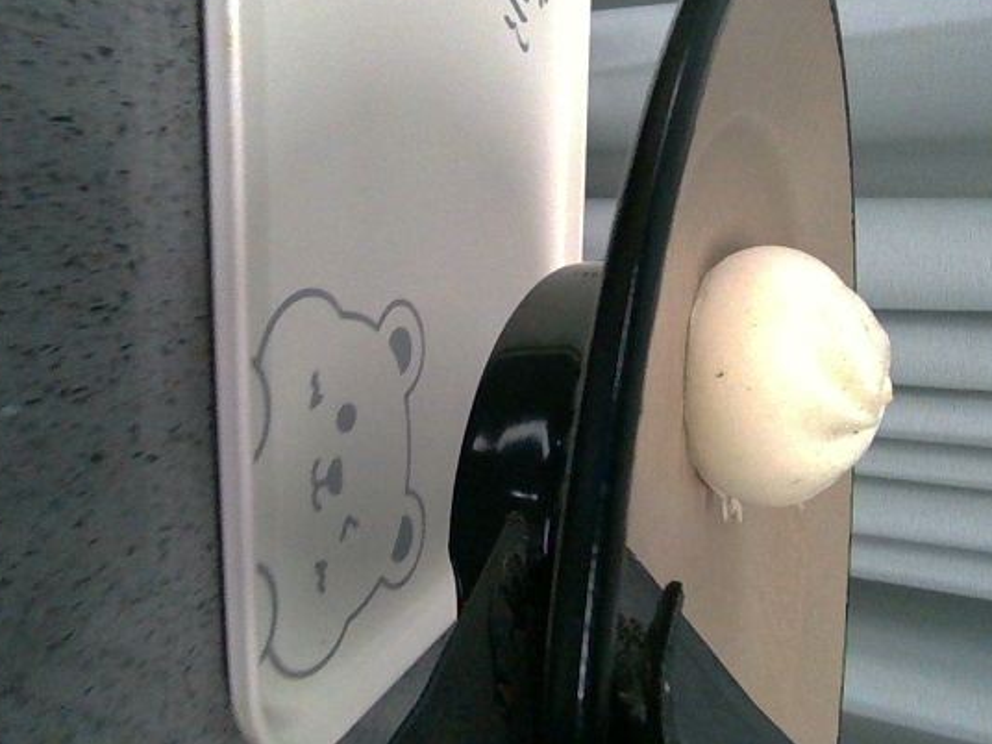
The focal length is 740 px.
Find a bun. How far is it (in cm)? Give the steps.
Position in the image: (791, 380)
Endpoints: (788, 248), (788, 506)
Size in the image = 506 − 248 = 258 px
Physical size ≈ 5.3 cm
Depth = focal length × physical size ÷ size in the image = 740 × 5.3 ÷ 258 = 15.2 cm
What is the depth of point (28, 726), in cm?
13.3
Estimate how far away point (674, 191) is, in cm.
7.2
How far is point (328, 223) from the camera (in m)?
0.20
